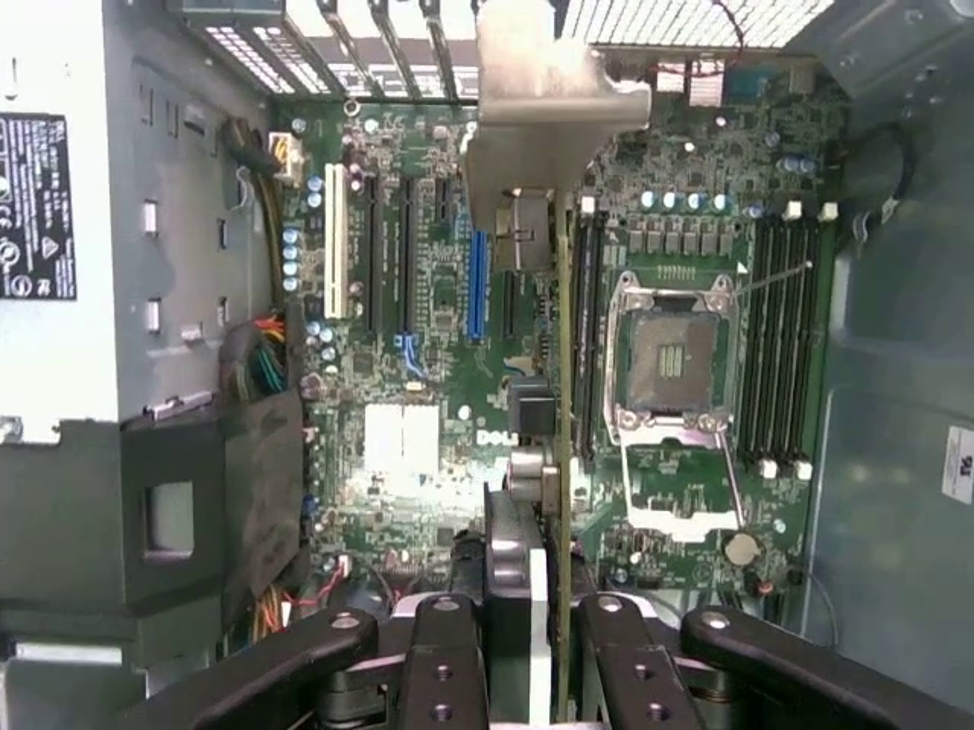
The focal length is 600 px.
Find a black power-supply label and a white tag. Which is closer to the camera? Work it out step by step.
Black power-supply label: at (31, 198), depth ≈ 20.8 cm
White tag: at (959, 463), depth ≈ 24.7 cm
Depths: 20.8 < 24.7
Closer to the camera: black power-supply label
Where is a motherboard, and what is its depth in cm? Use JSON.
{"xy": [413, 304], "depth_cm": 35.1}
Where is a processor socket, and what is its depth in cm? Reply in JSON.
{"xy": [671, 356], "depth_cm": 35.2}
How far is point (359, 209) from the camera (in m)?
0.347
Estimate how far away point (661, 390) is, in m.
0.354
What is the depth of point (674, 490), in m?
0.364
